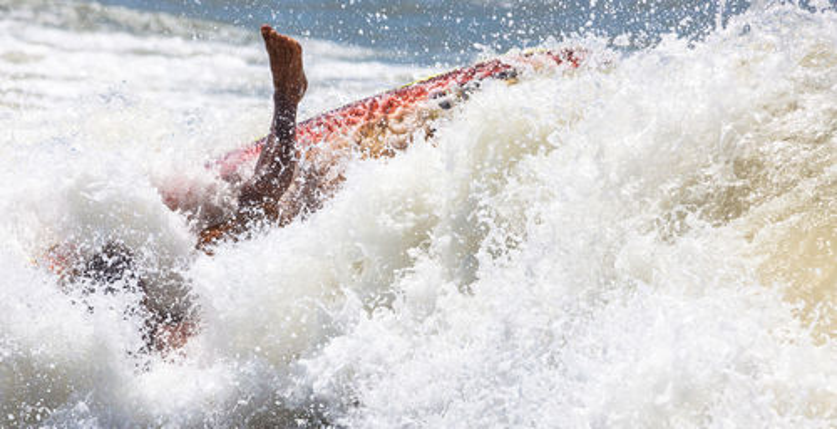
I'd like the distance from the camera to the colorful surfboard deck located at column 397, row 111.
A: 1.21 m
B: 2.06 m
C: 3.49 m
C: 3.49 m
